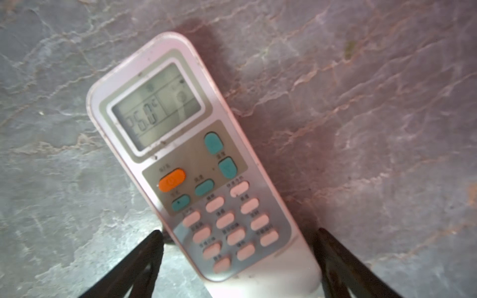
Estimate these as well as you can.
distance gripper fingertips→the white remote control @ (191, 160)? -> About 2.0 in.
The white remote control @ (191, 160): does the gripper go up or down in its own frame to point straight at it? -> Up.
